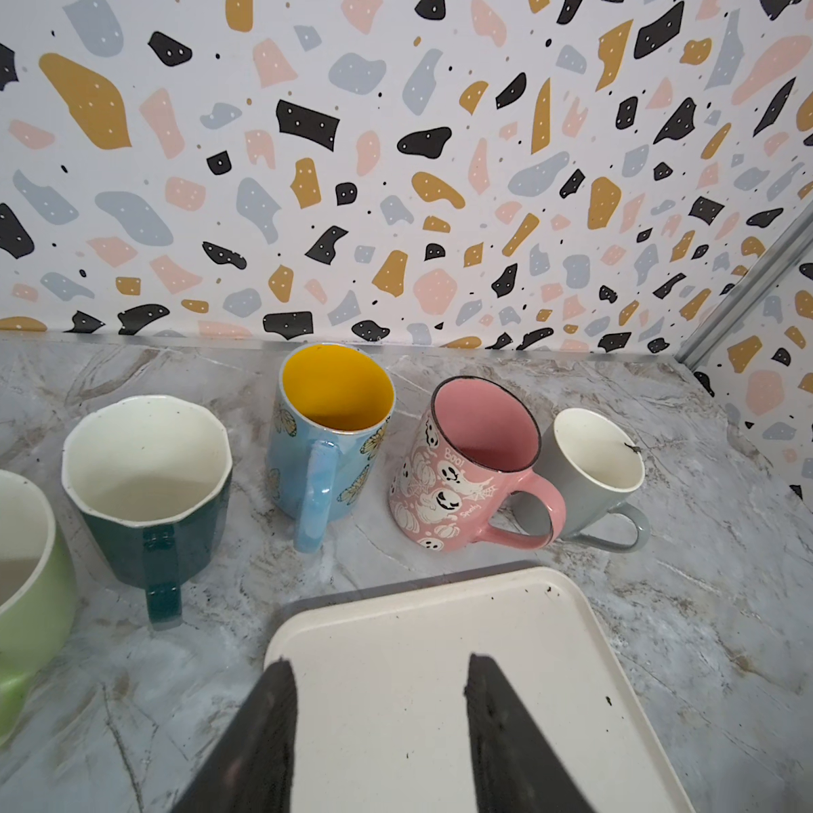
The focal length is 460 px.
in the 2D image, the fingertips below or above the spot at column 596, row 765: above
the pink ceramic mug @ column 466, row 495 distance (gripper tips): 24.3 cm
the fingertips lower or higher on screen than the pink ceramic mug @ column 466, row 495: lower
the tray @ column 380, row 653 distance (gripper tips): 25.3 cm
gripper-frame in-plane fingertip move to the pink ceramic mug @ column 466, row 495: right: 6.3 cm; down: 10.1 cm
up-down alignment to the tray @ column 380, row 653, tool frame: down: 19.3 cm
